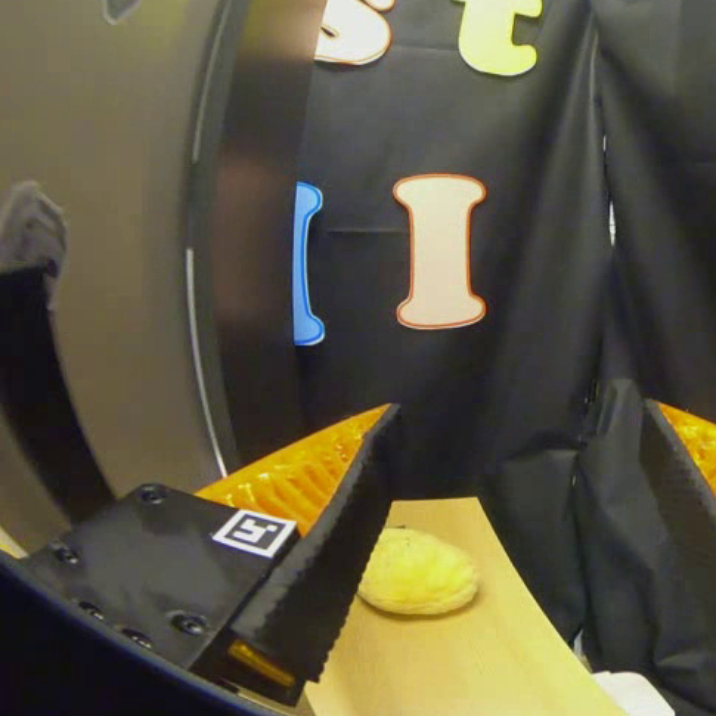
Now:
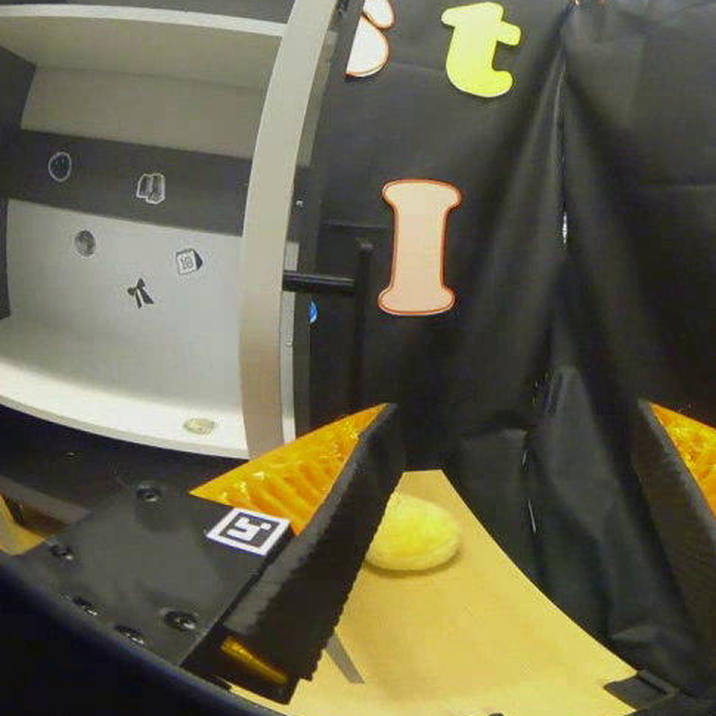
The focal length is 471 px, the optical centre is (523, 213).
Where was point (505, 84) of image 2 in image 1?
[529, 60]
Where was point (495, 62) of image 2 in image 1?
[515, 36]
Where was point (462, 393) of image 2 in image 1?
[502, 413]
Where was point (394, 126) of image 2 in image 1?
[404, 116]
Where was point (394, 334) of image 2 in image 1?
[419, 351]
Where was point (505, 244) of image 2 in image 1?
[543, 242]
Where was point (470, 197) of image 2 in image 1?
[497, 190]
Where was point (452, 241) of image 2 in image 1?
[479, 242]
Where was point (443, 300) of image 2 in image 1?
[472, 310]
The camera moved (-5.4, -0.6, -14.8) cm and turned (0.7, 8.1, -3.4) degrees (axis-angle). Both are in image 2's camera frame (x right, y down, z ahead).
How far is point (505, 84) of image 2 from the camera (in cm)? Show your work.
Match in image 1: (529, 60)
Lens distortion: too large to triangulate
Estimated depth ≈ 107.5 cm
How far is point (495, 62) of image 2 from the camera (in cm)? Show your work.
Match in image 1: (515, 36)
Lens distortion: too large to triangulate
Estimated depth ≈ 106.4 cm
